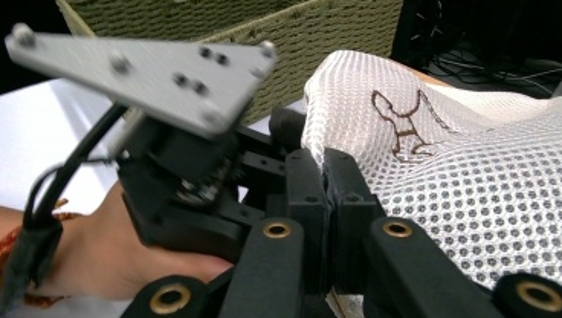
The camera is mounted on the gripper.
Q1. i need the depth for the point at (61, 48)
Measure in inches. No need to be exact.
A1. approximately 4 in

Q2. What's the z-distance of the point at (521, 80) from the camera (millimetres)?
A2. approximately 1624 mm

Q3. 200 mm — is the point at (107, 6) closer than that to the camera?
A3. nope

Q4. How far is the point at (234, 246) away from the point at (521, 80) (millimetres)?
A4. approximately 1971 mm

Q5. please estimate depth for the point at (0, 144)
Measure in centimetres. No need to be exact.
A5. approximately 39 cm

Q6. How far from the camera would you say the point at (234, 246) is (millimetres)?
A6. approximately 152 mm

